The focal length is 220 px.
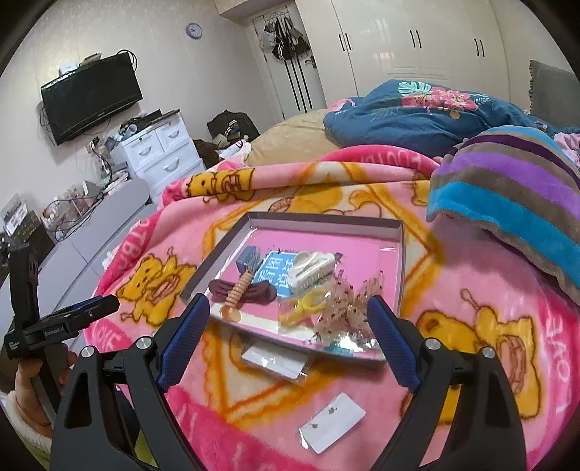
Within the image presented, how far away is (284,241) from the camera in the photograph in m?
0.41

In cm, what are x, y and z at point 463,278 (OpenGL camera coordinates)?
(25.4, -5.7, -24.5)

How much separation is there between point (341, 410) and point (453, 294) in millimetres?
210

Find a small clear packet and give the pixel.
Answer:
(275, 360)

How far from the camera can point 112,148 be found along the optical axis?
107.3cm

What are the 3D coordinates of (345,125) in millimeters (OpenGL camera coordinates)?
(191, 379, -659)

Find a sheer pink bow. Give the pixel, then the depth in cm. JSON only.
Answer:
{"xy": [347, 307], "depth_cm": 24.6}

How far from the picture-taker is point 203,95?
188.3cm

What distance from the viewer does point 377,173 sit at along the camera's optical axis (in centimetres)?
46.2

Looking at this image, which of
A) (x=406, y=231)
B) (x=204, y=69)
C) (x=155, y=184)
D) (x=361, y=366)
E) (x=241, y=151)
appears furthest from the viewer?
(x=204, y=69)

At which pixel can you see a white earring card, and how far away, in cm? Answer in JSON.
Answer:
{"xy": [331, 422], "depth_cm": 15.8}

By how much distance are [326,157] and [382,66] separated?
223.1 centimetres

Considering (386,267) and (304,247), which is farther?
(304,247)

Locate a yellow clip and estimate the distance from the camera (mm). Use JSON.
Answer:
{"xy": [308, 303], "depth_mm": 267}

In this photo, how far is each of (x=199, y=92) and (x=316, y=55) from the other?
1384 mm

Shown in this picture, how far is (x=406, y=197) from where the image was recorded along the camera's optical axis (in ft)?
1.35

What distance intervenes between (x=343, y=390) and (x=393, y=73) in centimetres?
271.9

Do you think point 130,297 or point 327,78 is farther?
point 327,78

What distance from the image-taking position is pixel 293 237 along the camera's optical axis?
0.41 meters

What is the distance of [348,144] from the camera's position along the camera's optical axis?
0.65m

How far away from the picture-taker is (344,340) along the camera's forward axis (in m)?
0.24
